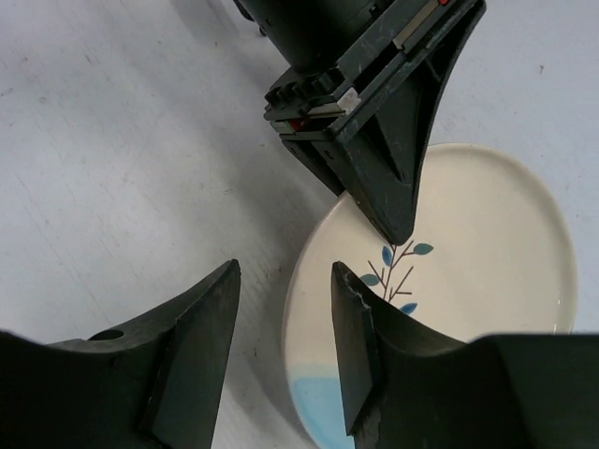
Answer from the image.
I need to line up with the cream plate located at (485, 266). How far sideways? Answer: right: 12.8 centimeters
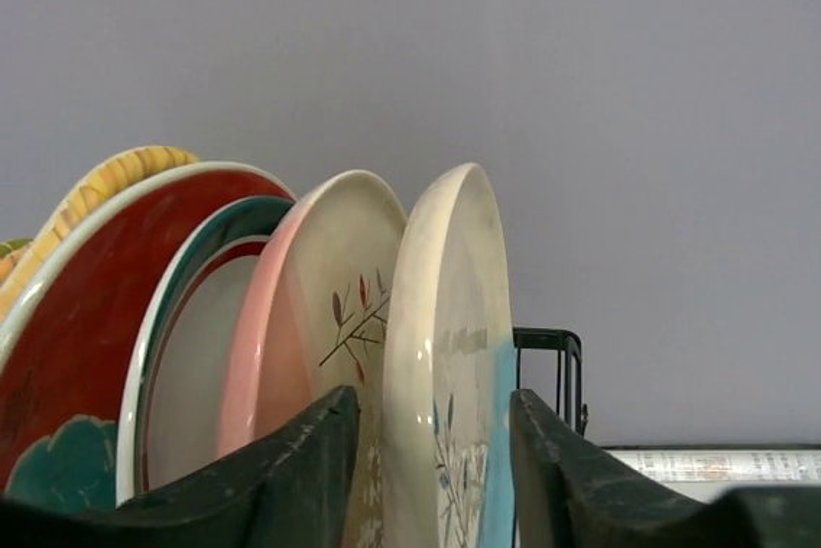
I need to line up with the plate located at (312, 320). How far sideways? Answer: left: 4.1 centimeters
